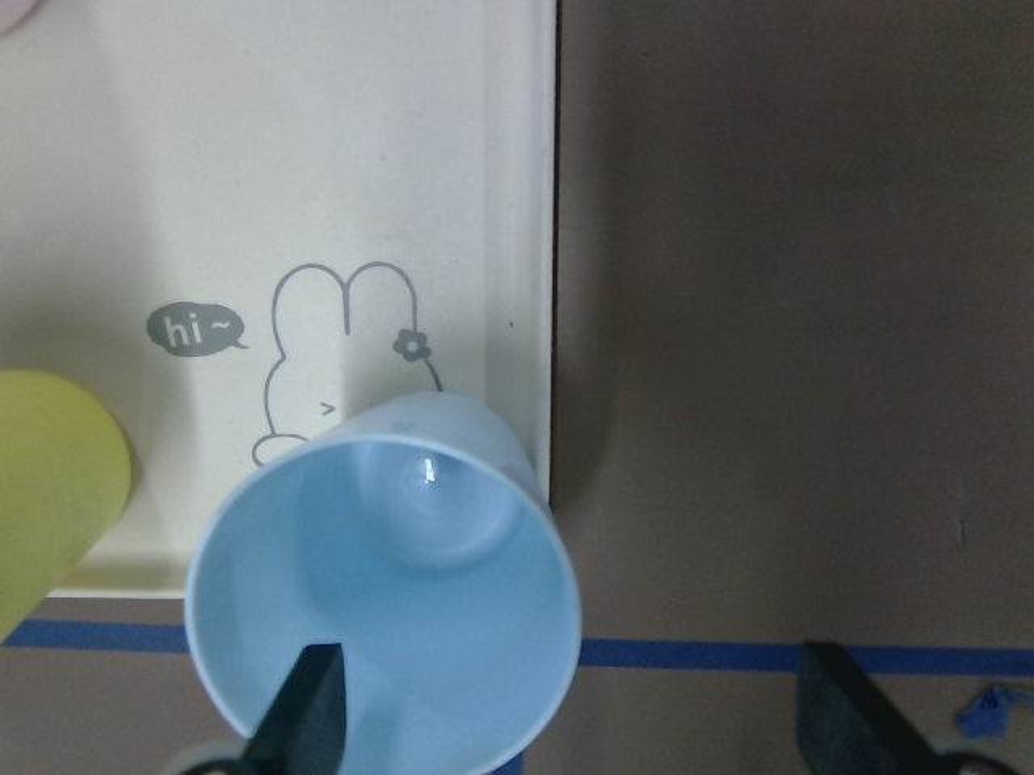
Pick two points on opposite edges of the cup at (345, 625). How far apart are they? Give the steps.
Actual size ≈ 7.5 cm
Edge pixels: (204, 685), (558, 536)
Size in pixels = sqrt((558 - 204)^2 + (685 - 536)^2) = 384 px
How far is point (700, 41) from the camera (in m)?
0.200
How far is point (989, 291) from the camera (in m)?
0.213
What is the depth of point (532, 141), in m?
0.203
